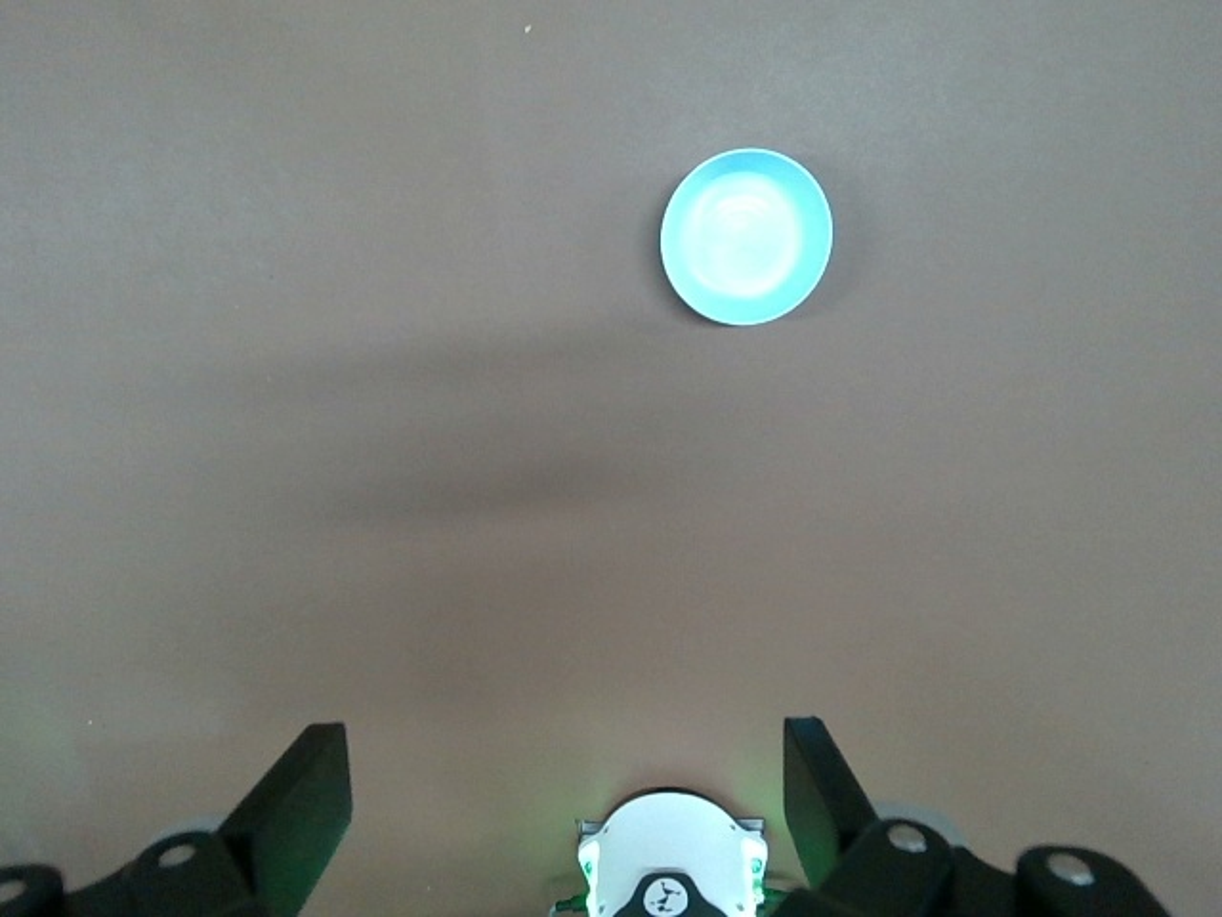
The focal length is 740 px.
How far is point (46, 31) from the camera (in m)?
0.55
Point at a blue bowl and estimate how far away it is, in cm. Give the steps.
Pixel: (749, 218)
Opposite edges: (746, 149), (746, 323)
Size in pixels = 323 - 149 = 174 px
Physical size ~ 12.2 cm
Depth = focal length * physical size / size in pixels = 740 * 12.2 / 174 = 51.9 cm
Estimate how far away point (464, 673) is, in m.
0.70
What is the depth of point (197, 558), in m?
0.68
